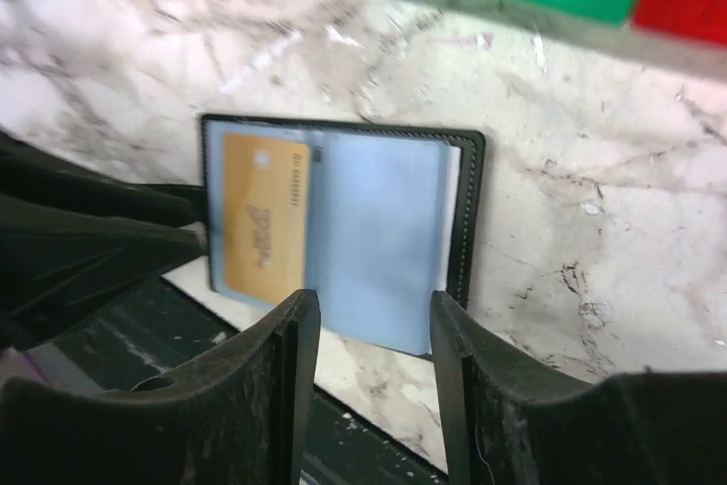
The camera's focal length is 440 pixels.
In a straight line, how far is the gold credit card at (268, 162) from the fingertips (cm)? A rough figure will do. Answer in JSON.
Answer:
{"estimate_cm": 10}
